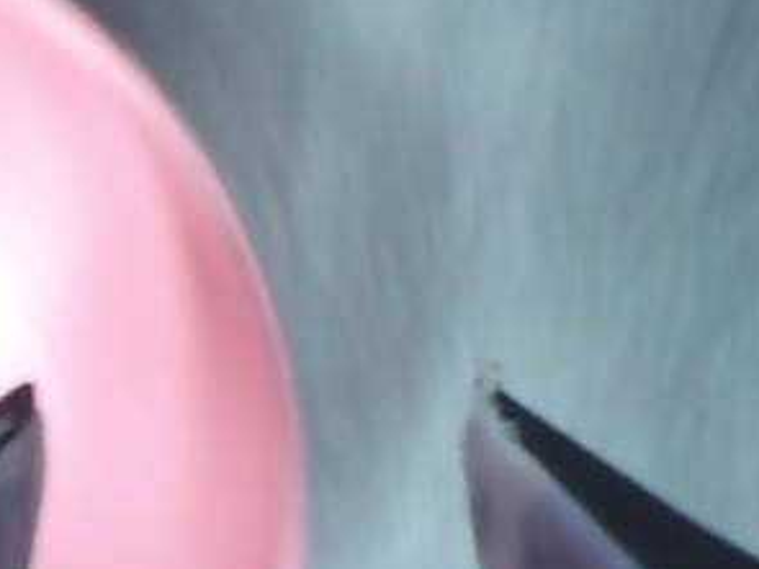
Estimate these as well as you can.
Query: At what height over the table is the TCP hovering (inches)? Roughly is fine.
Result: ~3 inches
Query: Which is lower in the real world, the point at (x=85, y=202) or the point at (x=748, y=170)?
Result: the point at (x=748, y=170)
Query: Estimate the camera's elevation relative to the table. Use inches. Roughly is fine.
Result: ~8 inches
